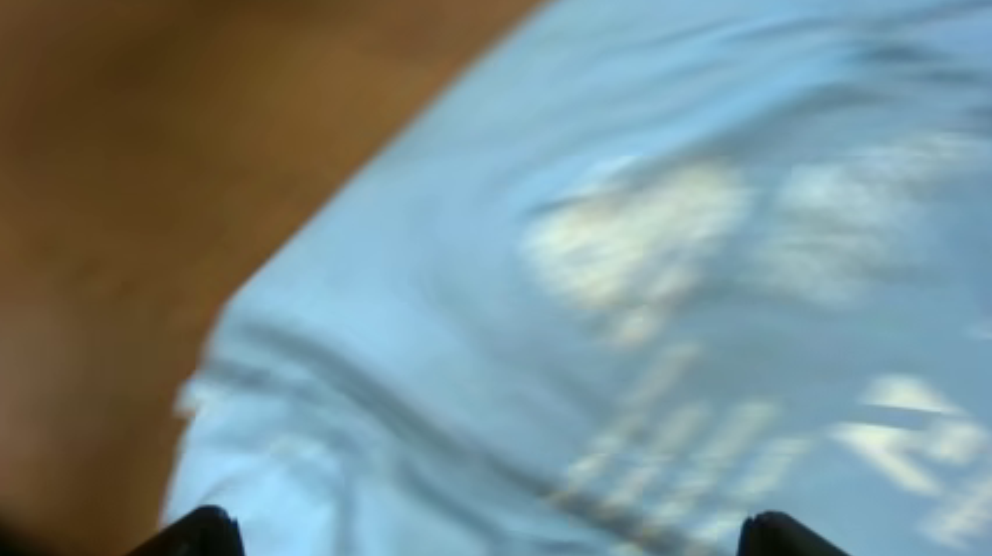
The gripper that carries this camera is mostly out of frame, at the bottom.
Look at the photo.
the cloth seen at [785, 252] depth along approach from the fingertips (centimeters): 22.3
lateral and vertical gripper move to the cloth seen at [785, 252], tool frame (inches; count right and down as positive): 4.9, 2.1
